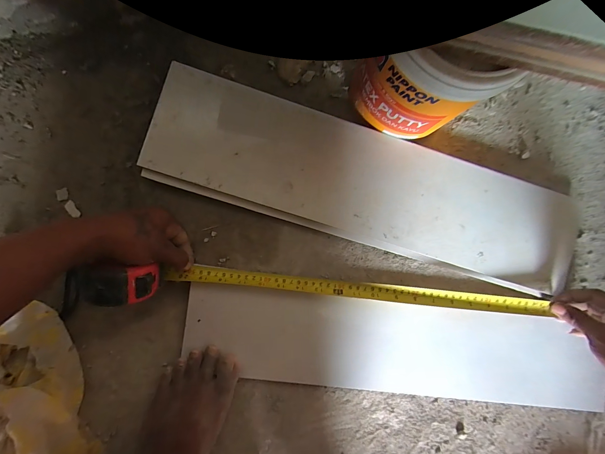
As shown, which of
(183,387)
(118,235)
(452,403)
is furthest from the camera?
(452,403)

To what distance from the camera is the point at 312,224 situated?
0.37 m

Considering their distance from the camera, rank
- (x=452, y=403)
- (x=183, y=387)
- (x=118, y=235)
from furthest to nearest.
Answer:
(x=452, y=403) > (x=183, y=387) > (x=118, y=235)

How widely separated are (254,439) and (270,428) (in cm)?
2.4

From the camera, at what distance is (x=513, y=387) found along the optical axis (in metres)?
0.43

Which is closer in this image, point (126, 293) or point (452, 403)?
point (126, 293)

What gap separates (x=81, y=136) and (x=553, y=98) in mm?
685

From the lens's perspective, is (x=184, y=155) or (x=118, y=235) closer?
(x=118, y=235)

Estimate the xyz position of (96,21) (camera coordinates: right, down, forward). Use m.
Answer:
(-0.275, -0.275, 0.367)

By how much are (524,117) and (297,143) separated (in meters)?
0.35

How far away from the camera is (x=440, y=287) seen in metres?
0.41

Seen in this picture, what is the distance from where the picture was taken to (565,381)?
415 mm

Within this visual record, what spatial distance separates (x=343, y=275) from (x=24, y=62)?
52.2 centimetres

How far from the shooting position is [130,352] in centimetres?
36.6

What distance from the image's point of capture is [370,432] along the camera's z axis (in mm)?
390

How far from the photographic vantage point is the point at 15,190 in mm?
368

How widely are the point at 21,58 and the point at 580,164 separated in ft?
2.67

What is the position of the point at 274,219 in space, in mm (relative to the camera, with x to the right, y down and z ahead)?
(-38, -11, 377)

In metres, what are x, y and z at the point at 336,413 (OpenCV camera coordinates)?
(0.048, 0.259, 0.388)

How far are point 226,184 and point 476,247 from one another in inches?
13.85

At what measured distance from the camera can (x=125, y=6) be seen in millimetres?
372

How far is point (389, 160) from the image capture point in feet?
1.21

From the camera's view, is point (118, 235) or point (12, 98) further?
point (12, 98)
